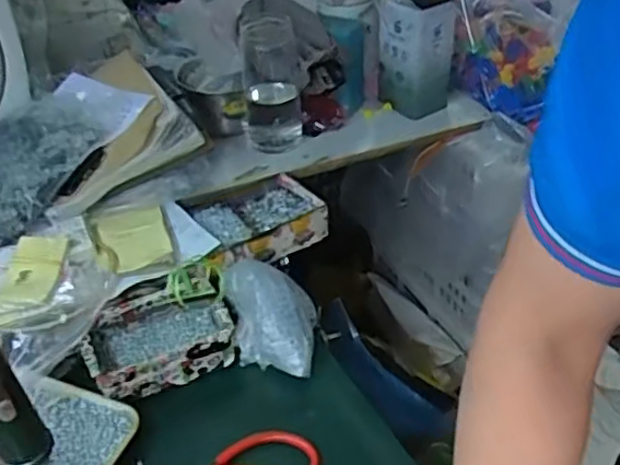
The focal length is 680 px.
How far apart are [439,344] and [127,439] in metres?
0.747

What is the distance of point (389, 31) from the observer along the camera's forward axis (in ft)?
3.335

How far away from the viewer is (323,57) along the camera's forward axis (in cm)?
93.4

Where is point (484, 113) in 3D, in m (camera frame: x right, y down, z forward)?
(0.281, -0.191, 1.088)

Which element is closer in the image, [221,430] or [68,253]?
[221,430]

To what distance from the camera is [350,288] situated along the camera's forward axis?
1.389 m

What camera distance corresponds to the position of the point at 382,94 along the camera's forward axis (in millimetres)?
1141

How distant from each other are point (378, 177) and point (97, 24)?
0.616 meters

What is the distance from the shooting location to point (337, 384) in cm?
70.6

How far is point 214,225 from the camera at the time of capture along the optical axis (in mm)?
850

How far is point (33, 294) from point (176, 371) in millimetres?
180

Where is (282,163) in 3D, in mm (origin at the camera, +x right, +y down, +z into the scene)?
(-39, -99, 977)

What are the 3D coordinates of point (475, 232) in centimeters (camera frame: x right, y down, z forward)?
(23.7, 0.0, 97.2)

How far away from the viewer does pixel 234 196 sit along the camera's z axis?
36.50 inches

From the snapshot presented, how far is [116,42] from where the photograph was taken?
4.250 feet

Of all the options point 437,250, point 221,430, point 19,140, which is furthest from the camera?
point 437,250

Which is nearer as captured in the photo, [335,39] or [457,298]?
[335,39]

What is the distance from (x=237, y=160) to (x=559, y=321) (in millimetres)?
684

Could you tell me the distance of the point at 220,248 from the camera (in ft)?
2.642

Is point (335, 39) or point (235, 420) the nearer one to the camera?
point (235, 420)

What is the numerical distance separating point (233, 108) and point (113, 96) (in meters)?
0.174

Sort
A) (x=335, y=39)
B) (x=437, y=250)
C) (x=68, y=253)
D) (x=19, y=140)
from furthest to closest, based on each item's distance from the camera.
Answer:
(x=437, y=250) > (x=335, y=39) > (x=19, y=140) > (x=68, y=253)

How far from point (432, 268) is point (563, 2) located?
48.6 centimetres
